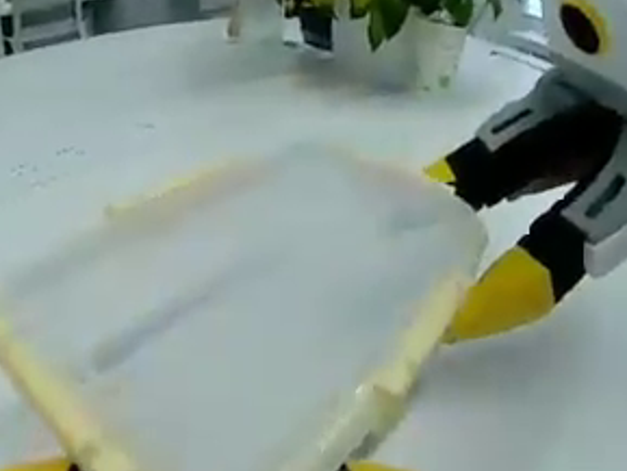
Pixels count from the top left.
Relative to the camera, the point at (363, 74) sits at a depth of 0.638 m.
Relative to the camera, the point at (343, 11) sits at a depth of 0.589 m.
Relative to the camera, the point at (55, 61) sits at a depth of 0.648 m.
Relative to the camera, the point at (521, 439) sits at a depth of 0.178 m.
Relative to the camera, the point at (580, 107) sits at a depth of 0.188 m.
Relative to the camera, the point at (541, 116) sits at a depth of 0.201 m.
